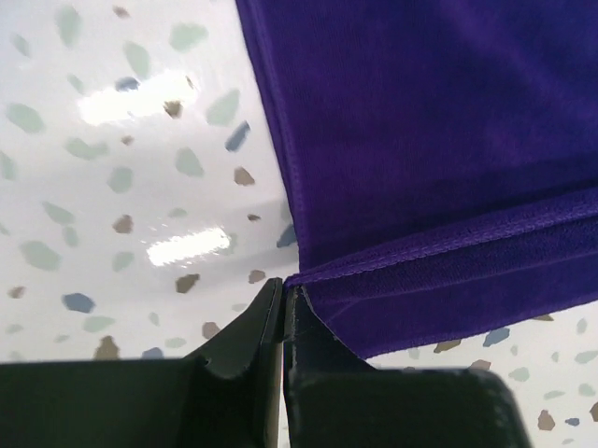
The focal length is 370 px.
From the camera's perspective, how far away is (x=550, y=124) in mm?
188

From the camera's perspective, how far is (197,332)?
0.689 feet

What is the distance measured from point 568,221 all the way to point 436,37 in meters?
0.121

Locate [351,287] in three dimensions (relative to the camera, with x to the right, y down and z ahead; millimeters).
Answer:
(25, 32, 192)

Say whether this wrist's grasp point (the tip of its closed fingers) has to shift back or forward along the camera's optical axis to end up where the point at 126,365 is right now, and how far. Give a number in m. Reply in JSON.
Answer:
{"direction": "back", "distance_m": 0.114}

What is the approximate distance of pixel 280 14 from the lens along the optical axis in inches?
6.32

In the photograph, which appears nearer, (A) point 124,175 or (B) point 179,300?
(A) point 124,175

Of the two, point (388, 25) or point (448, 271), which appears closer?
point (388, 25)

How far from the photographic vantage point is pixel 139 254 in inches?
7.58

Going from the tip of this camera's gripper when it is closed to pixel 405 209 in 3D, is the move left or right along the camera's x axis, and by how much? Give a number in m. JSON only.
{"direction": "right", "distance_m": 0.062}

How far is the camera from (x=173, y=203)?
0.611 feet

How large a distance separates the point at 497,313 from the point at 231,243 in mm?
162

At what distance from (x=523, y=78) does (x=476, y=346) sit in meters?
0.159

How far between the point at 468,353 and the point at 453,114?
0.150 metres

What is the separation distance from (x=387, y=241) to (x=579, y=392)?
19.1 cm

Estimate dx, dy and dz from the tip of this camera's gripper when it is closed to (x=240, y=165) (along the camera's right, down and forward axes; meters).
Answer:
(-0.024, -0.055, 0.036)

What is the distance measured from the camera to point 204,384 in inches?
1.54

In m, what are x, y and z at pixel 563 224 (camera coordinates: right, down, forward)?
(0.140, -0.001, 0.195)

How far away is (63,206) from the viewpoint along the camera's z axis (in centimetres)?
18.1

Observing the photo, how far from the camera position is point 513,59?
6.86 inches

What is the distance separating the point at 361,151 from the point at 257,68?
63mm

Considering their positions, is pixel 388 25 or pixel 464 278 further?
pixel 464 278

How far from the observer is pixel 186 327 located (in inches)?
8.19

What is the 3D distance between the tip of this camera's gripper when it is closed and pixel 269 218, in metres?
0.055

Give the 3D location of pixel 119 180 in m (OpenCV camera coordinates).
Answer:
(-0.093, -0.023, 0.180)
